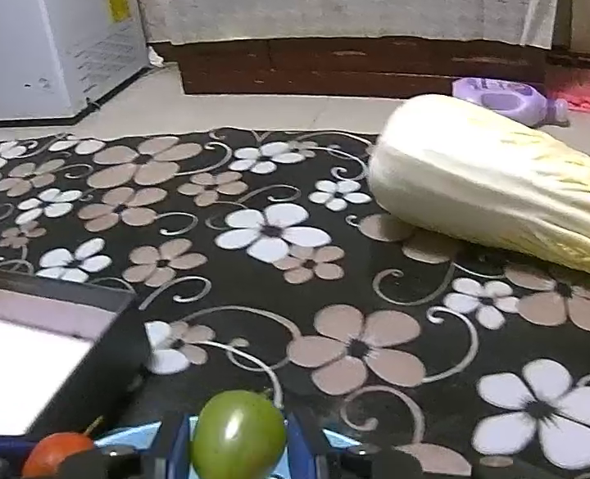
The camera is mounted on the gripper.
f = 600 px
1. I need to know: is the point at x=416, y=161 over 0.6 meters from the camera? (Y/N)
N
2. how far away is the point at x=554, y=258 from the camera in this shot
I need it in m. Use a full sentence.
The point at x=554, y=258 is at a depth of 0.35 meters.
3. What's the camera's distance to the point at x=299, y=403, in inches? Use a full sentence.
The point at x=299, y=403 has a depth from the camera of 11 inches.
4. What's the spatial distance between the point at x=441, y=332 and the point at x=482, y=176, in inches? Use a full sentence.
Taking depth into account, the point at x=441, y=332 and the point at x=482, y=176 are 4 inches apart.
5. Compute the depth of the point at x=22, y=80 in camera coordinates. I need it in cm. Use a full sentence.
The depth of the point at x=22, y=80 is 185 centimeters.
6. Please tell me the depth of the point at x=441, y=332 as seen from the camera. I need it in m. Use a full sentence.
The point at x=441, y=332 lies at roughly 0.32 meters from the camera.
